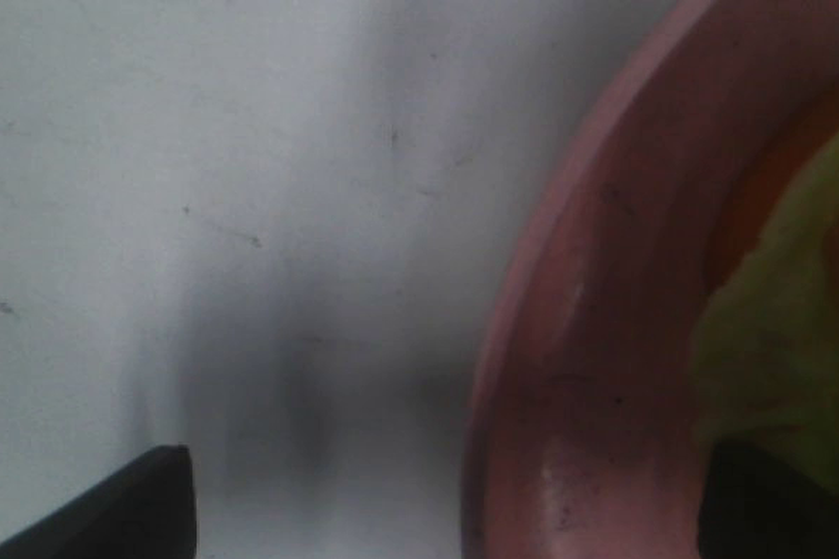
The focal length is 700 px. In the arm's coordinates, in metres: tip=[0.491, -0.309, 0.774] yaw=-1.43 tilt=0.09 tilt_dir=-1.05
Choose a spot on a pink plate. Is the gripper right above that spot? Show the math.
Pink plate: pixel (563, 425)
Spot straight below the gripper: (441, 442)
Error right in the picture ~ 0.021 m
Error up in the picture ~ 0.010 m
Picture right, in the arm's axes = (cos(yaw), sin(yaw)) = (cos(-1.43), sin(-1.43)) = (0.140, -0.990)
Picture up, in the arm's axes = (-sin(yaw), cos(yaw)) = (0.990, 0.140)
Move = error right * picture right + error up * picture up = 0.021 * (0.140, -0.990) + 0.010 * (0.990, 0.140) = (0.013, -0.019) m
Goal = tip + move = (0.491, -0.309) + (0.013, -0.019) = (0.504, -0.328) m
Distance to move = sqrt(0.013**2 + (-0.019)**2) = 0.023 m
Lined up (within 0.02 m)? 0.023 >= 0.02, so no
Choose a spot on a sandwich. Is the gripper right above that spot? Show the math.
Sandwich: pixel (790, 324)
Spot straight below the gripper: (441, 442)
Error right in the picture ~ 0.053 m
Error up in the picture ~ 0.031 m
Picture right, in the arm's axes = (cos(yaw), sin(yaw)) = (cos(-1.43), sin(-1.43)) = (0.140, -0.990)
Picture up, in the arm's axes = (-sin(yaw), cos(yaw)) = (0.990, 0.140)
Move = error right * picture right + error up * picture up = 0.053 * (0.140, -0.990) + 0.031 * (0.990, 0.140) = (0.038, -0.048) m
Goal = tip + move = (0.491, -0.309) + (0.038, -0.048) = (0.529, -0.357) m
Distance to move = sqrt(0.038**2 + (-0.048)**2) = 0.061 m
Lined up (within 0.02 m)? 0.061 >= 0.02, so no
